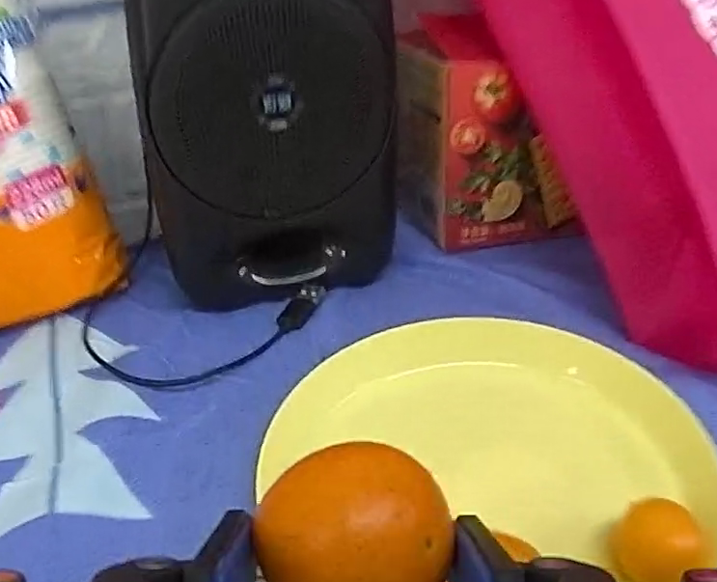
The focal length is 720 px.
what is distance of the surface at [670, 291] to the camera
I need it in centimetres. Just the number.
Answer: 32.0
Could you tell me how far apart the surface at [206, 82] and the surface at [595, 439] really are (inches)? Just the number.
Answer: 8.9
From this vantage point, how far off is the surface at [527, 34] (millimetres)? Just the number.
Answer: 336
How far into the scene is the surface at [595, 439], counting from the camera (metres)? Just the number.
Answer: 0.283
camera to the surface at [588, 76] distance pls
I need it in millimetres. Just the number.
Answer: 318
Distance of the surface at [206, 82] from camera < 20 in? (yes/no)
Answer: Yes
